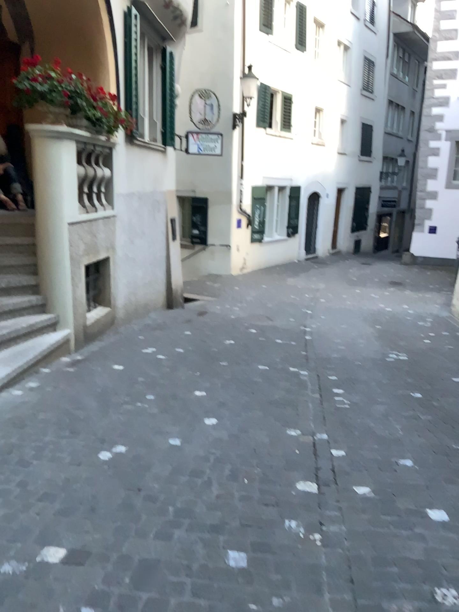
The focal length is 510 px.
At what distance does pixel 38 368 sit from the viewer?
465 cm

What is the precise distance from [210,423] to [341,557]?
1.61 metres

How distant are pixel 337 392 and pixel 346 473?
1.65 m

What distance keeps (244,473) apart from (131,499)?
0.69 meters

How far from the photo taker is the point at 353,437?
356 cm

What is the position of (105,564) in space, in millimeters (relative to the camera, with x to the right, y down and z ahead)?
(-484, 1039, 2004)

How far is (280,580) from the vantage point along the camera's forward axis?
199 cm

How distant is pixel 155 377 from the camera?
4.64 m

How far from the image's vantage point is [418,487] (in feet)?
9.28

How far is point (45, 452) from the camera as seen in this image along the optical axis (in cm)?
297

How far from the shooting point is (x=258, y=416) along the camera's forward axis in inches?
153

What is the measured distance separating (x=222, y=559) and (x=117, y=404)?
1976 mm

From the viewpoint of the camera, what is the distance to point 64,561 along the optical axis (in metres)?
2.00

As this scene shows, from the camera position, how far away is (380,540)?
7.55 ft

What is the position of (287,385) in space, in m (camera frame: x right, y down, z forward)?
(0.55, 0.80, 4.78)

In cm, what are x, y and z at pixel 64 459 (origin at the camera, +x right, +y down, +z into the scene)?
(-93, 90, 289)

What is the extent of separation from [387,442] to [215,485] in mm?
1375
